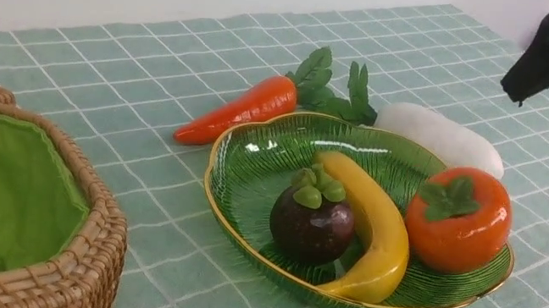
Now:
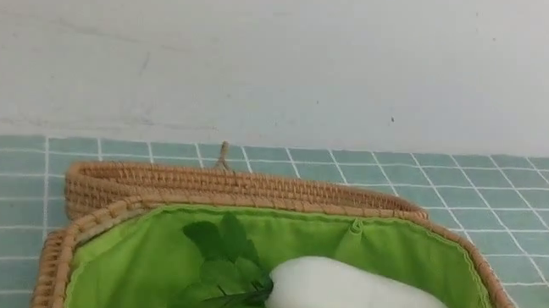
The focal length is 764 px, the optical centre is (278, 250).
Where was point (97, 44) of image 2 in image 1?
out of view
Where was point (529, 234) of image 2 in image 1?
[151, 105]
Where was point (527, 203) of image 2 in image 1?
[146, 72]
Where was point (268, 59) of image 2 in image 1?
out of view
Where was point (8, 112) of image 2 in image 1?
out of view
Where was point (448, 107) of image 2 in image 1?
out of view
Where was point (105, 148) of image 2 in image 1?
out of view
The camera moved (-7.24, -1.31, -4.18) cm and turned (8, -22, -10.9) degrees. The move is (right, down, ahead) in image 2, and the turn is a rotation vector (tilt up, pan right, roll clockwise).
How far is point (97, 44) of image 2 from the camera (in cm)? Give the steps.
In image 1: out of view, so can't triangulate
Depth ≈ 72.1 cm
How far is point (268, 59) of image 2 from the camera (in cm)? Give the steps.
In image 1: out of view, so can't triangulate
Depth ≈ 76.8 cm
